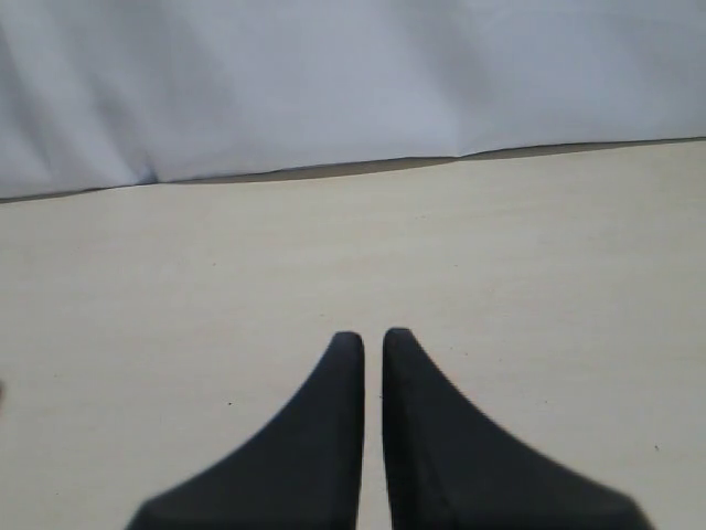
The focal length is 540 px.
At what distance from the camera does pixel column 169, row 427 appear (cm)?
36.8cm.

Who's farther from the camera here, pixel column 180, row 375 or pixel column 282, row 281?
Pixel column 282, row 281.

Given pixel column 186, row 169 and pixel column 578, row 265, return the one closer to the camera.
Pixel column 578, row 265.

Length of the straight line joining pixel column 186, row 169 and pixel column 578, row 265 (cm)?
49.0cm.

Checking: how far is pixel column 464, row 393 from my camera right now (cm)?
36.2cm.

